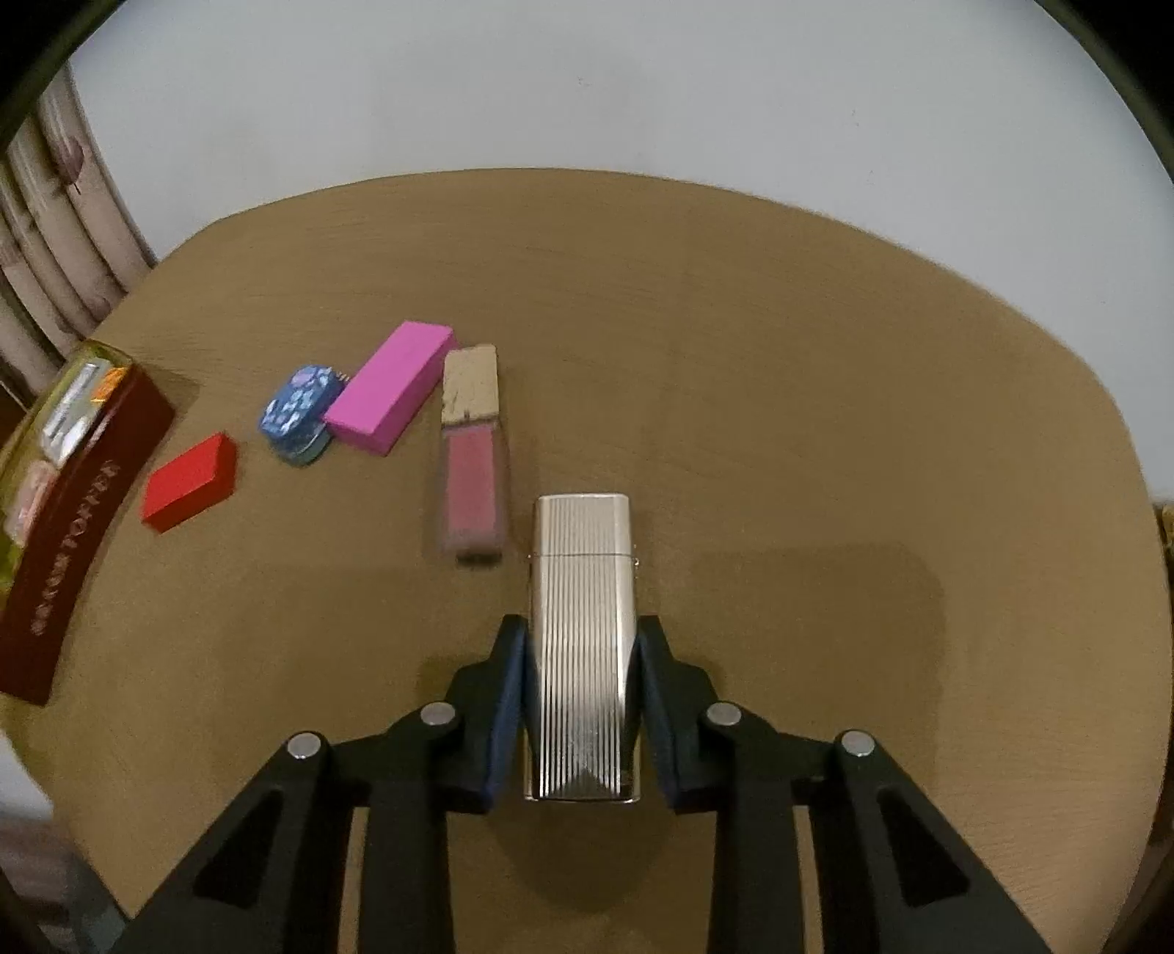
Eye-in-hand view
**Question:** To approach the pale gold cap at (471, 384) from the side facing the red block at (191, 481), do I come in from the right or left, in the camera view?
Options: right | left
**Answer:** left

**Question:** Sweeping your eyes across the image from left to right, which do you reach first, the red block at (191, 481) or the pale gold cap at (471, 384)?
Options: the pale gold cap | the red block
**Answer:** the red block

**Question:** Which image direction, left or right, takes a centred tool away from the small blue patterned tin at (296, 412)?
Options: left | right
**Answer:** right

